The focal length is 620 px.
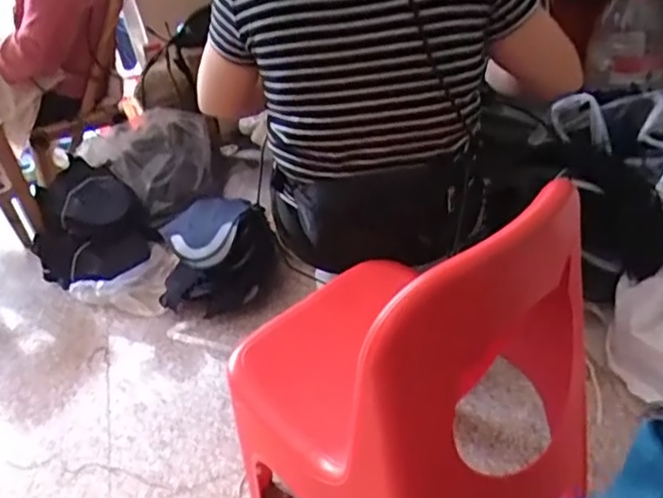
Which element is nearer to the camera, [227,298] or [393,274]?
[393,274]

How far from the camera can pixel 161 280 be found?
162.1 centimetres

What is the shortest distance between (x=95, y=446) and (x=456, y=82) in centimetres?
90.6

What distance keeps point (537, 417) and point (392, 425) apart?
1.800 ft

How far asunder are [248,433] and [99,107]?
1.51m

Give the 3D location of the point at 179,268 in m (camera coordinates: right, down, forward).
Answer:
(-0.344, 0.043, 1.402)

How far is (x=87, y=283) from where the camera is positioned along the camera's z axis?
1565 mm

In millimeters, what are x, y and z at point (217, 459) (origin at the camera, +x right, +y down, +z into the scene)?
(-200, 369, 1086)

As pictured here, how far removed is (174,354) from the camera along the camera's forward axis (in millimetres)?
1342

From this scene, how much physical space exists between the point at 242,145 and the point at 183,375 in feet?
4.56

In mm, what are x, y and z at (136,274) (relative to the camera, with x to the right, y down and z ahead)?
(-515, 68, 1635)

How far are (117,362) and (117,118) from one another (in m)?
0.98

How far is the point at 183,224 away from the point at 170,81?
0.77m

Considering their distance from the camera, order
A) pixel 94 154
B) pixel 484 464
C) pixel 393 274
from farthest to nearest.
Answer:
pixel 94 154 → pixel 484 464 → pixel 393 274

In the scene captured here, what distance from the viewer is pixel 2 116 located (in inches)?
73.50

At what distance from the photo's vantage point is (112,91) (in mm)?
1962

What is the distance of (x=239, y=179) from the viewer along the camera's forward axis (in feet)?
6.28

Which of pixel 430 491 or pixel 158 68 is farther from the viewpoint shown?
pixel 158 68

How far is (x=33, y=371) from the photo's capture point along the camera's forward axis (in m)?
1.36

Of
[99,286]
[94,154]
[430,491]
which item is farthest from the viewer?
[94,154]

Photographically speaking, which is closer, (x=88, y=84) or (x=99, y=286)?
(x=99, y=286)

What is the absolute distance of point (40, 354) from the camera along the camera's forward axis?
1413mm

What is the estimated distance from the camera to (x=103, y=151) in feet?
6.05
